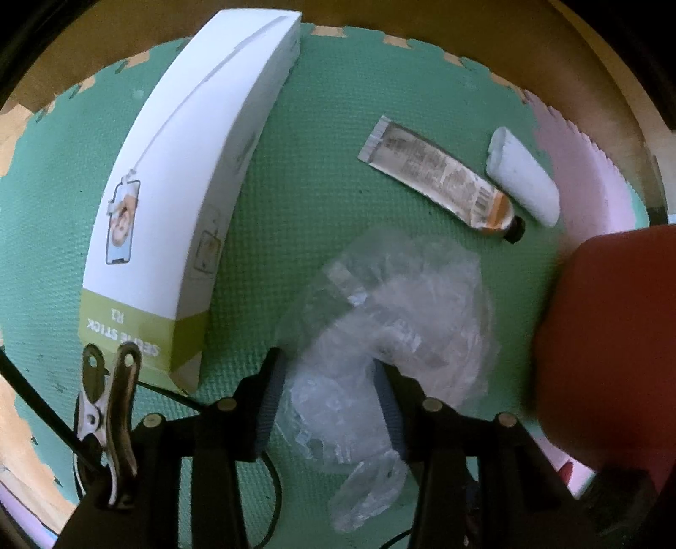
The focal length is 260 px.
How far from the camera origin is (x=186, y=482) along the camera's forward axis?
114 millimetres

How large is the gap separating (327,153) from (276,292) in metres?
0.08

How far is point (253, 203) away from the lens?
12.1 cm

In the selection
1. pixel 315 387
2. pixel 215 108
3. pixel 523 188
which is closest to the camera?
pixel 215 108

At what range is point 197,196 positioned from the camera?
0.250 ft

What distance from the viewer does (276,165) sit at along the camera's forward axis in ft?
0.40

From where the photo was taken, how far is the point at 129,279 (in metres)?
0.07

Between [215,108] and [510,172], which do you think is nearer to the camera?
[215,108]

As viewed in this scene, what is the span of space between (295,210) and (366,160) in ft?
0.16

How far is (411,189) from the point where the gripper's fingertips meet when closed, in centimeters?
10.2

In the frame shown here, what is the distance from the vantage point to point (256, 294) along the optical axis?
0.12m

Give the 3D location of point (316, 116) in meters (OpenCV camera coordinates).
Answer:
(-0.006, -0.097, 0.123)

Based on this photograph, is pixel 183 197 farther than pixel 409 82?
No

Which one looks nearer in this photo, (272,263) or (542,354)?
(272,263)

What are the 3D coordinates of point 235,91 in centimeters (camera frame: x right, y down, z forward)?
(-3.5, -7.7, 7.4)

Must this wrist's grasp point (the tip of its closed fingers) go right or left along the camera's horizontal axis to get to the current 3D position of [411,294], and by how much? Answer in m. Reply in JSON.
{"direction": "right", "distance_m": 0.041}

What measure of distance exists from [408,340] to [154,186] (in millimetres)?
126

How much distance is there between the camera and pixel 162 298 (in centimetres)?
7.6

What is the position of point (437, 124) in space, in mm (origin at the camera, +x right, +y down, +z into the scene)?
(73, -108, 133)

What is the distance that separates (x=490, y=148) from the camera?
136 mm

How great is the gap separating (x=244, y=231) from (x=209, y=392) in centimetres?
8.6

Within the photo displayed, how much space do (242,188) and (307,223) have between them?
0.126ft

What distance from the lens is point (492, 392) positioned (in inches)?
5.76

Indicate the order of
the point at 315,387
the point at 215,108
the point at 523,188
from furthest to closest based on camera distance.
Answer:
the point at 523,188, the point at 315,387, the point at 215,108

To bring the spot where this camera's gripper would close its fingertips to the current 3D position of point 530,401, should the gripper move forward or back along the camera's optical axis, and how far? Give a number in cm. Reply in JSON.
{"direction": "forward", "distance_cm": 2.6}

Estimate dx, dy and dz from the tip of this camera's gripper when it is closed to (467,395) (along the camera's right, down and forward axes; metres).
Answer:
(0.089, 0.033, 0.004)

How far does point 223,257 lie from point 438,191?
121 mm
